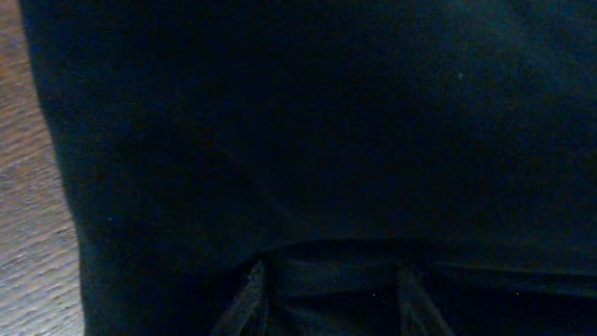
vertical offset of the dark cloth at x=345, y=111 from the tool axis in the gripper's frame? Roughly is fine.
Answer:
Up by 4 cm
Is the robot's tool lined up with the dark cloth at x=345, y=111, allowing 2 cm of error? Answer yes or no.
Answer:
No
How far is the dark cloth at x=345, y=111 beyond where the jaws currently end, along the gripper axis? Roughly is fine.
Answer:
Roughly 3 cm
